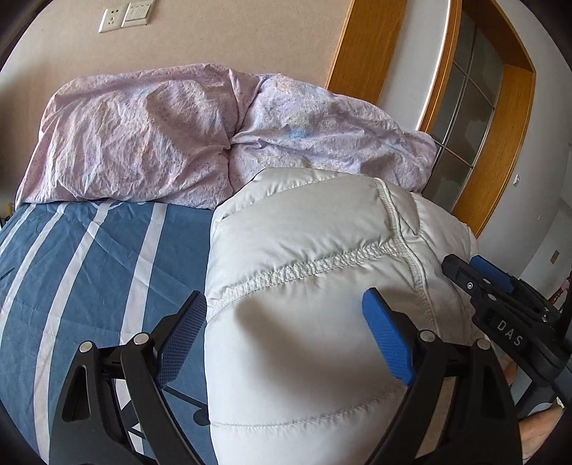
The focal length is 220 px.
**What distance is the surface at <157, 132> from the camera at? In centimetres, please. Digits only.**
32.7

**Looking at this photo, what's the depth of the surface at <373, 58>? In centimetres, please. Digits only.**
42.8

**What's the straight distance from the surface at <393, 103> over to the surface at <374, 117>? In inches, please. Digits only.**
7.6

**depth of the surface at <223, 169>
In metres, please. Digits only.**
0.412

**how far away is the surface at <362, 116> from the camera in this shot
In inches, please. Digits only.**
17.1

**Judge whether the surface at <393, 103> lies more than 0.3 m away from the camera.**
yes

